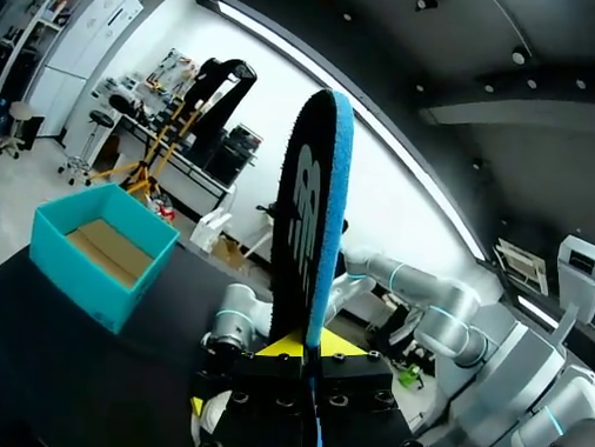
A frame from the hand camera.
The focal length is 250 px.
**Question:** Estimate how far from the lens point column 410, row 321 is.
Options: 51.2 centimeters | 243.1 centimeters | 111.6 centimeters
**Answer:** 243.1 centimeters

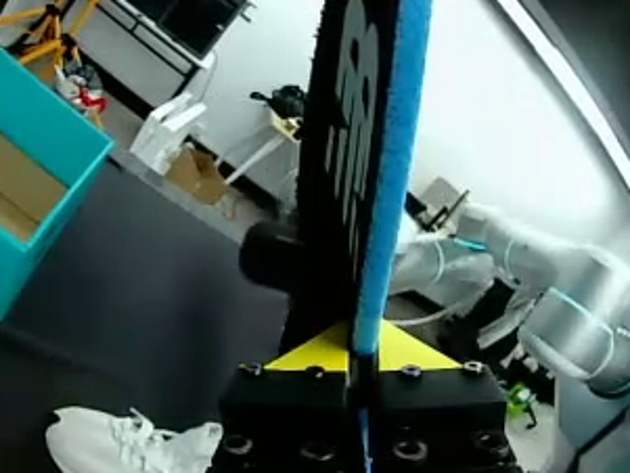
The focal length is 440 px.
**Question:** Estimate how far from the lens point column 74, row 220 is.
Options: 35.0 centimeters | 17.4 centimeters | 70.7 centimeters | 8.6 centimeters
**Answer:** 70.7 centimeters

